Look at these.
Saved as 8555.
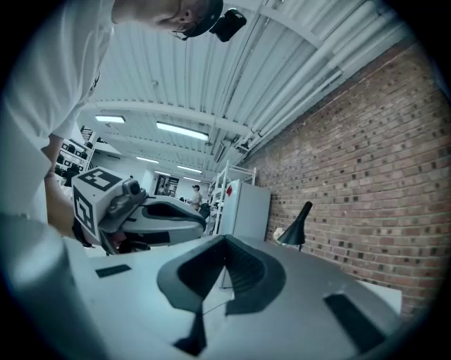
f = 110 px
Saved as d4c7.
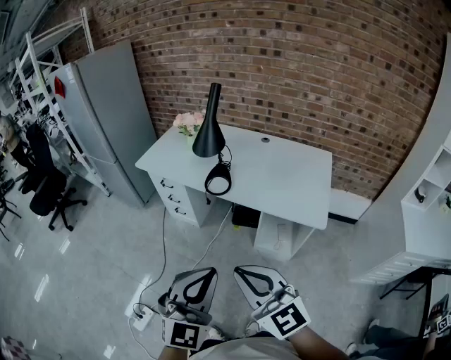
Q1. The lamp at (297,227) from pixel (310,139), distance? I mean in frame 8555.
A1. 1.17 m.

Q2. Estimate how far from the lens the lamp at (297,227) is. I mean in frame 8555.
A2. 0.46 m.

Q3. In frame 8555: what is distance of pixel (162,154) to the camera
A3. 4.52 m.

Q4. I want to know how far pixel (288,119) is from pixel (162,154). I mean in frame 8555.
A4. 4.98 m.

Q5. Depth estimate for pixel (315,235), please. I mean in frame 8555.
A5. 0.75 m.

